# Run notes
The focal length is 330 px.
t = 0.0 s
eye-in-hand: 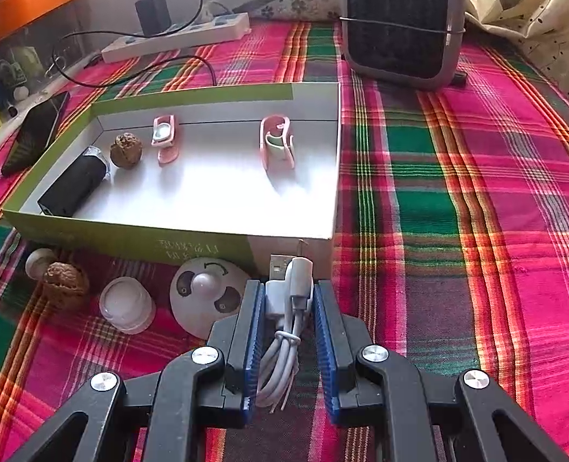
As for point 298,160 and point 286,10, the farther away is point 286,10.
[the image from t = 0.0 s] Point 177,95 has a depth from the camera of 10 in.
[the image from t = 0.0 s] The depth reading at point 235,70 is 14 in.
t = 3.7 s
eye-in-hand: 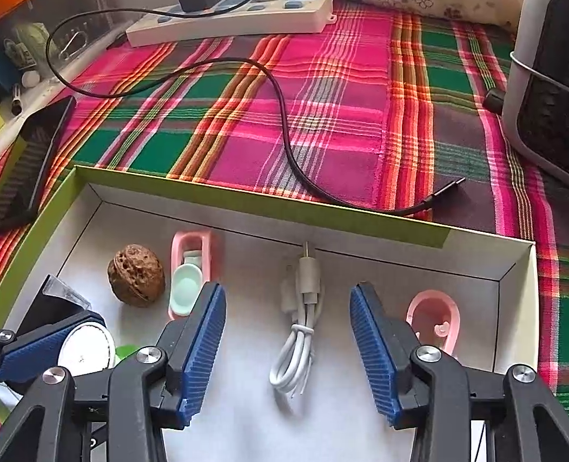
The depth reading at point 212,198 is 6 in.
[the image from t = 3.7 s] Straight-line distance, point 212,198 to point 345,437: 5 in.
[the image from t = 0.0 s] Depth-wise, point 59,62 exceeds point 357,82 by 7 in.
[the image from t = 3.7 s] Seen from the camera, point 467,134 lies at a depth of 7 in.
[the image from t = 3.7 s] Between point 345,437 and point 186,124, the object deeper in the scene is point 186,124.
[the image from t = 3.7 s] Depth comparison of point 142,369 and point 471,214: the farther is point 471,214.
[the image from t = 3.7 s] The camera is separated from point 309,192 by 7 in.
